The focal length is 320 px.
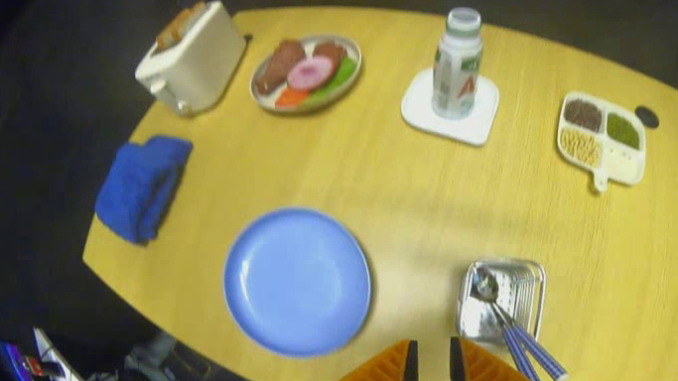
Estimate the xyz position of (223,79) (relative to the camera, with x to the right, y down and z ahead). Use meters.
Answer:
(-0.249, -0.254, 0.604)

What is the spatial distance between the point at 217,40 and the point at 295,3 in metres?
0.26

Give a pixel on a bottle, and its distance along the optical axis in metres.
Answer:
[457, 63], 0.329 metres

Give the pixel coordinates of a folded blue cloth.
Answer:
[143, 187]

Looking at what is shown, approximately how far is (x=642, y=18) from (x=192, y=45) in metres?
0.78

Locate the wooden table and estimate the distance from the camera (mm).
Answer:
[431, 185], 424 mm

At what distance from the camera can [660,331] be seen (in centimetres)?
24.0

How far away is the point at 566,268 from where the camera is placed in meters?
0.33

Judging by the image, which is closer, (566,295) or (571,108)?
(566,295)

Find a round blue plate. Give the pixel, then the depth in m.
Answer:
[297, 281], 0.408 m

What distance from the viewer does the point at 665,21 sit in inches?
10.41

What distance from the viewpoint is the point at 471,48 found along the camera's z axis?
0.31 meters

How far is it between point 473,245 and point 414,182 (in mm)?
126

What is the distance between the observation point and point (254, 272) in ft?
1.40

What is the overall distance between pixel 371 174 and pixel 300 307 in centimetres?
22.6

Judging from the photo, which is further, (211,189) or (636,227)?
(211,189)

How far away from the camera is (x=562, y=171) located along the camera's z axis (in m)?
0.38

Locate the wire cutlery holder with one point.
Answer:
[502,301]

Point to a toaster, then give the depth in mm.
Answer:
(192,58), 489 mm

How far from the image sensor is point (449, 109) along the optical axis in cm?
42.6

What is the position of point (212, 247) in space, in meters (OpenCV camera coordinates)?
(-0.200, 0.093, 0.472)

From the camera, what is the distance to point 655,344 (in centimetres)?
23.5

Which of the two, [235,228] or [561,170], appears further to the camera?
[235,228]
